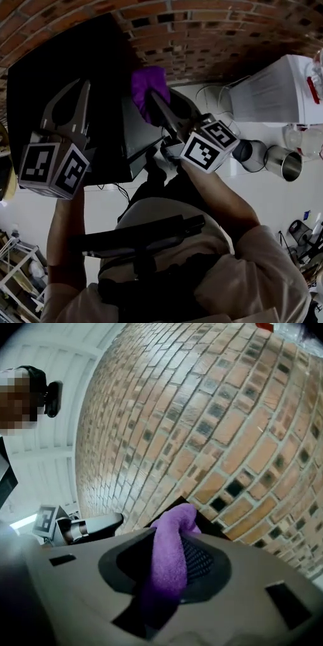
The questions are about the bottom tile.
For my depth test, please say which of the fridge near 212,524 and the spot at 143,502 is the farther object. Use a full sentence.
Of the pair the fridge near 212,524 and the spot at 143,502, the one farther out is the spot at 143,502.
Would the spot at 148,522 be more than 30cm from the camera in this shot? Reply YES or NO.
YES
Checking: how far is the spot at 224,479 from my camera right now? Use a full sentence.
The picture puts the spot at 224,479 at a depth of 25.4cm.
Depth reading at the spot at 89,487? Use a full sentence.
The distance between the lens and the spot at 89,487 is 90.7cm.
